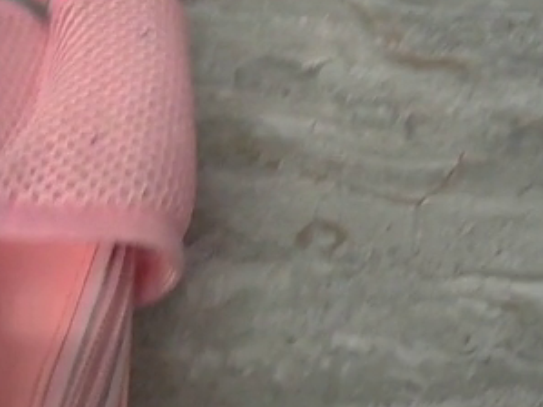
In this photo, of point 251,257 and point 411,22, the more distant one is point 411,22.
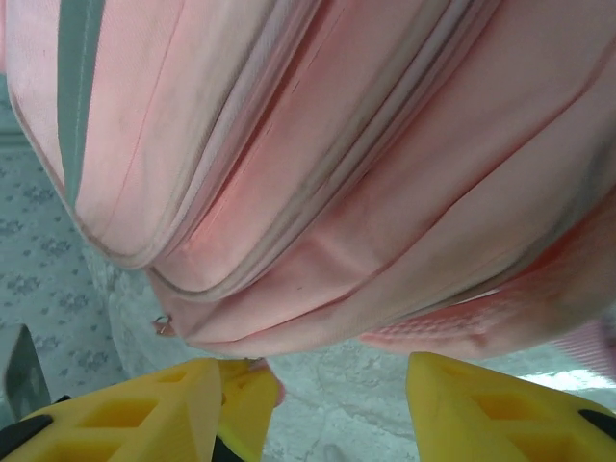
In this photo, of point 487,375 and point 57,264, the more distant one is point 57,264.
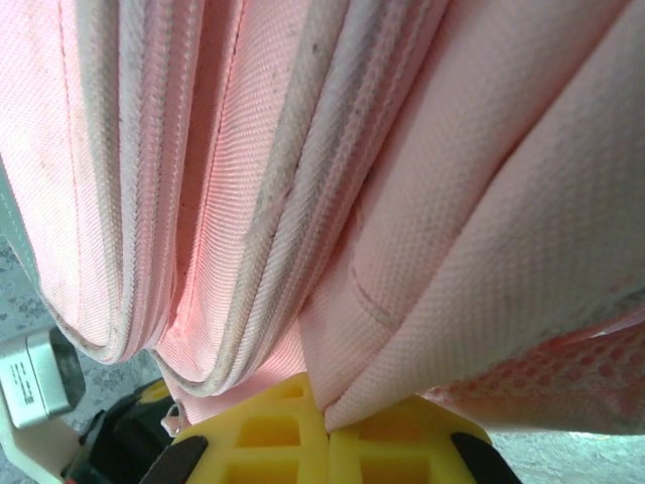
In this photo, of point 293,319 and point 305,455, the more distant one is point 293,319.
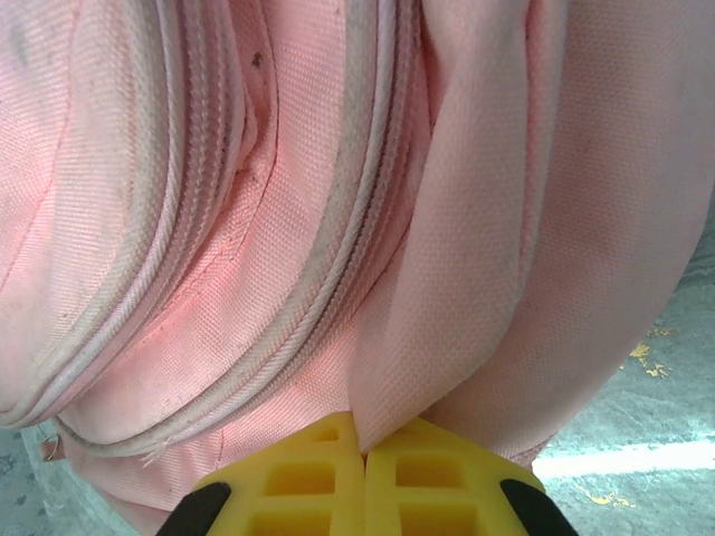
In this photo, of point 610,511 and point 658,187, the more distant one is point 610,511.
